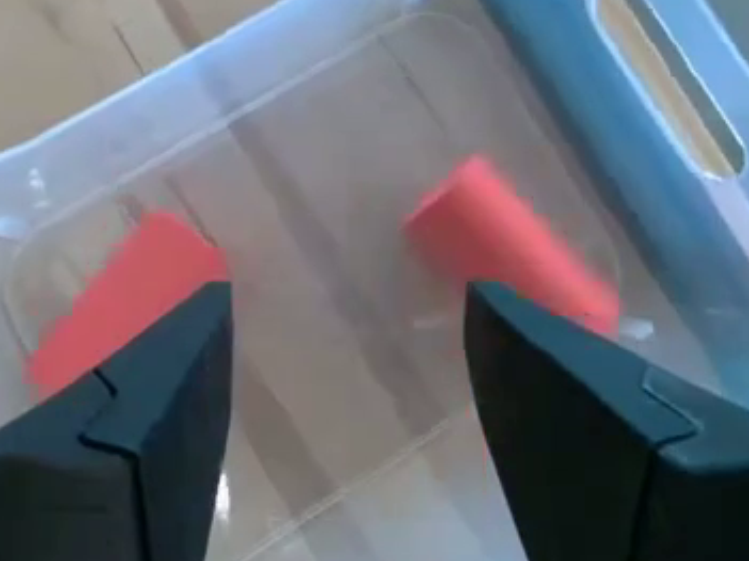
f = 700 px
(1) Check the distance from my fingertips to the red cylinder-like block at [479, 231]. Round it.
Solution: 5 inches
